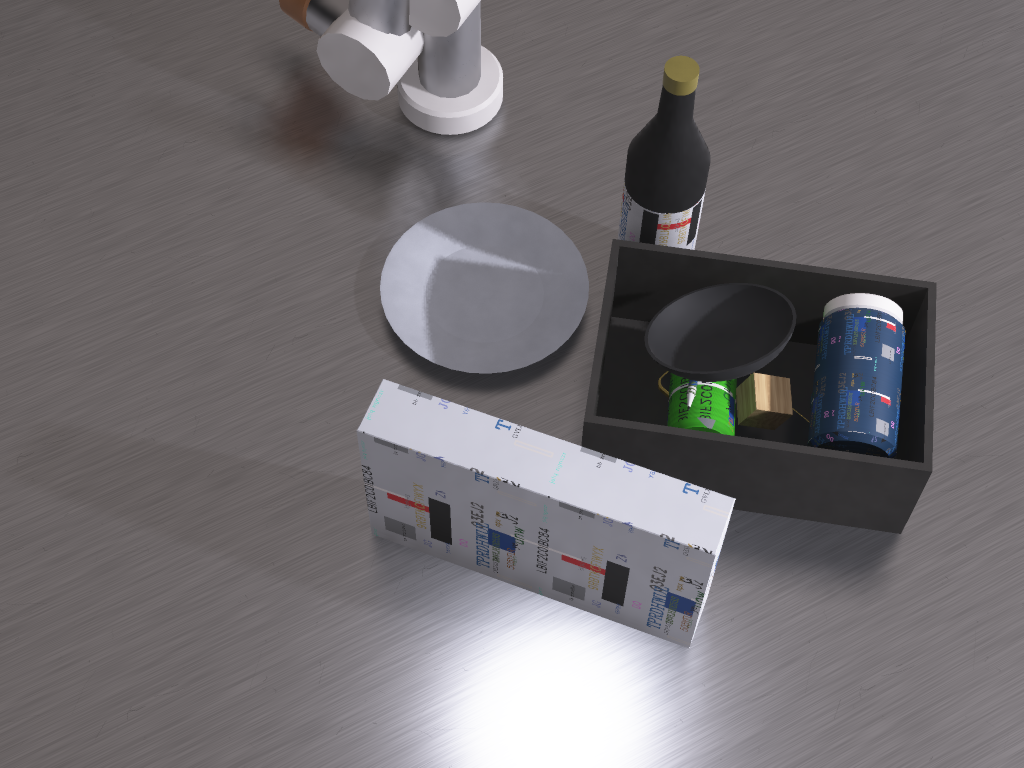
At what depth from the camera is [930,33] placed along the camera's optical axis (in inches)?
69.68

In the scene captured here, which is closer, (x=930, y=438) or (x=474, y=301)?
(x=930, y=438)

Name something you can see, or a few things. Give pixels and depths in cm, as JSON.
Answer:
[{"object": "plate", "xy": [484, 287], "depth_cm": 157.5}, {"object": "box", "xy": [541, 512], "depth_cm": 126.9}]

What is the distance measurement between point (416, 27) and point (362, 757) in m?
0.72

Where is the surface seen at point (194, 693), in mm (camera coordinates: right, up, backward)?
(-274, -267, -1353)

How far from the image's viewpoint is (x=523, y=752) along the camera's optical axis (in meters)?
1.33

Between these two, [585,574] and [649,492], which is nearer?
[649,492]

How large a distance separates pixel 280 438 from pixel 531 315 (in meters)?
0.28

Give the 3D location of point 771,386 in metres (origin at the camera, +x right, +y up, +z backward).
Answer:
(0.235, -0.002, -1.423)

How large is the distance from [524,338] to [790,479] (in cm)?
30.7

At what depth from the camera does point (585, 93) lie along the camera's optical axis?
67.61 inches

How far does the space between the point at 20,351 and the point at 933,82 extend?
101.1 cm

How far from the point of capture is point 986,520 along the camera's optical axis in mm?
1449

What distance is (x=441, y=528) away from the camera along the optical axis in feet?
4.48

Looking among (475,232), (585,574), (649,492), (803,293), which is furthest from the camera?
(475,232)

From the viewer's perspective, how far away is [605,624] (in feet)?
4.56

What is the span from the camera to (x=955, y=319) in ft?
5.14

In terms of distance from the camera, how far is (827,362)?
1.40 m
